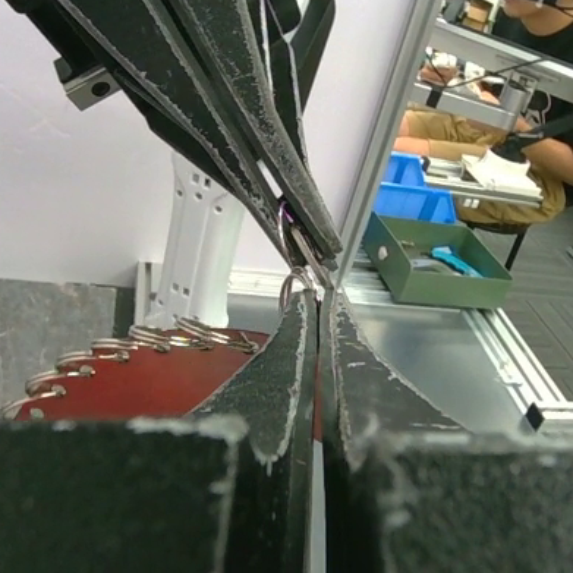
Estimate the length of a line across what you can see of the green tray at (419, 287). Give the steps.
Real size: about 23.6 cm
Edge pixels: (369, 256), (508, 274)
Size in pixels = sqrt((508 - 369)^2 + (274 - 256)^2) = 140 px
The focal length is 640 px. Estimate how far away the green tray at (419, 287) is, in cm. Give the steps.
Depth = focal length * real size / size in pixels = 640 * 23.6 / 140 = 107.9 cm
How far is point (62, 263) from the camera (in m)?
0.861
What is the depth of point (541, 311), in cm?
275.6
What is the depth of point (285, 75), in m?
0.198
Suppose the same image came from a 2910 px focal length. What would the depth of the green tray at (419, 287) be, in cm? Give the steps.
Depth = focal length * real size / size in pixels = 2910 * 23.6 / 140 = 490.5 cm
